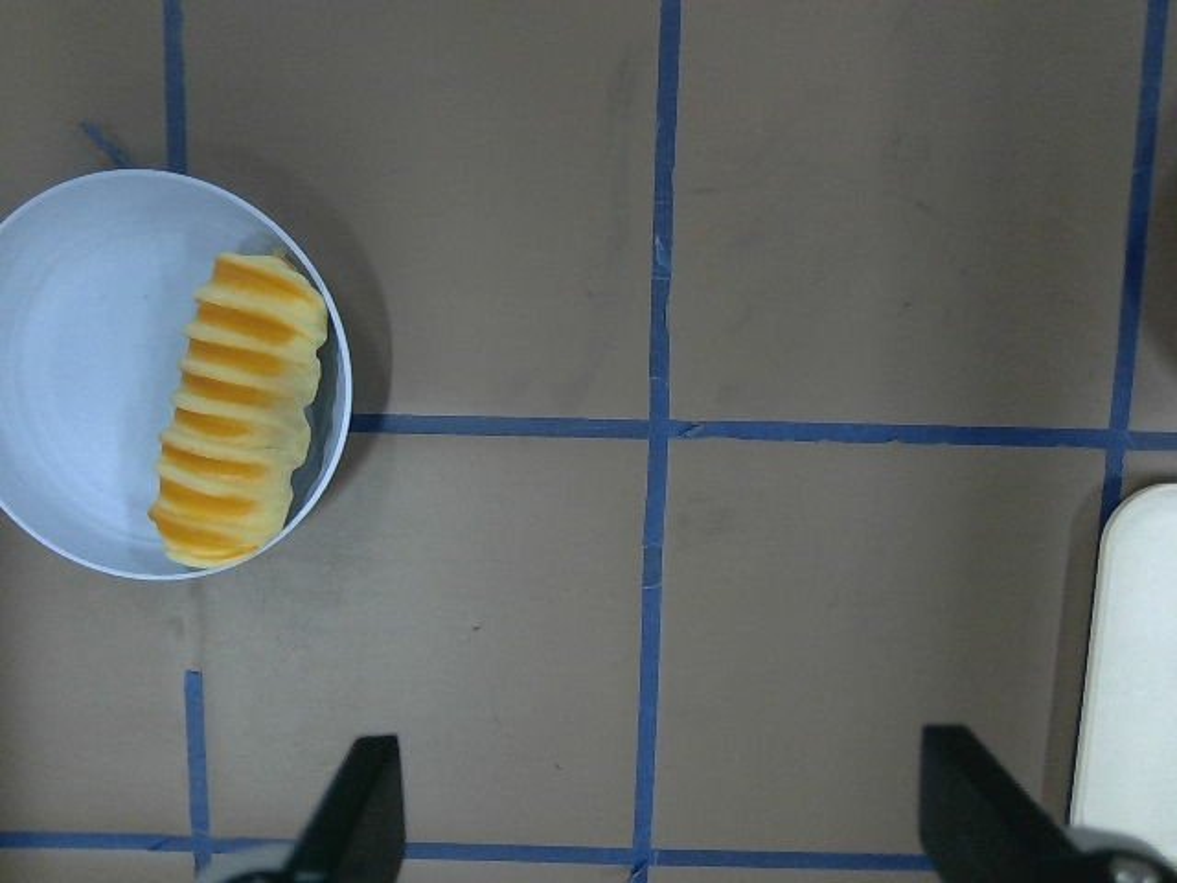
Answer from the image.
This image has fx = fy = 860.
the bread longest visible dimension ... 148 mm
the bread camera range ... 395 mm
